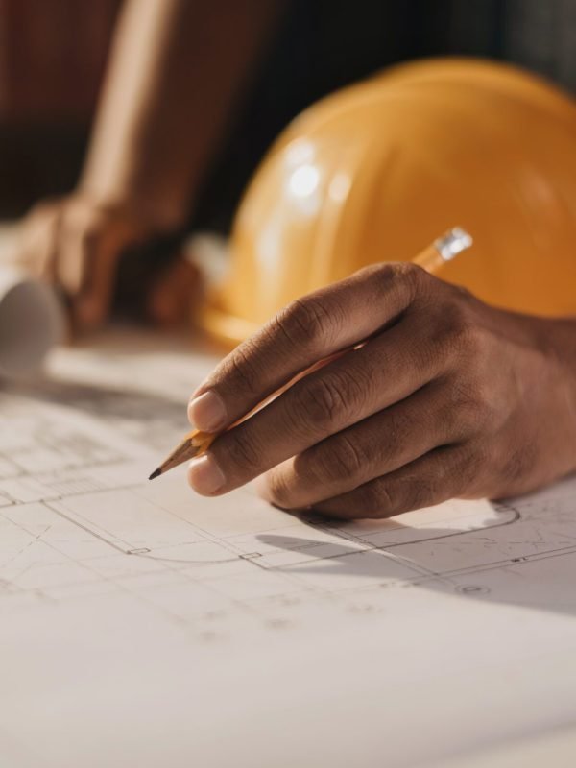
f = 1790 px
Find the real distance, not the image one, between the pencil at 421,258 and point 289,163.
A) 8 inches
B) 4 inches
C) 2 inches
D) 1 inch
A
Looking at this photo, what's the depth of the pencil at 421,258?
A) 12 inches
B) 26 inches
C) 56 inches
B
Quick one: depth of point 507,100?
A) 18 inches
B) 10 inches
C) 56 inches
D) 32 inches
D
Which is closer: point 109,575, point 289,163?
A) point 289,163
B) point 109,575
B
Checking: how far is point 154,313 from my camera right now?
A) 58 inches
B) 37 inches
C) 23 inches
B
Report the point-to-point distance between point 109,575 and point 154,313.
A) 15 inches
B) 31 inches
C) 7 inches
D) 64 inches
A
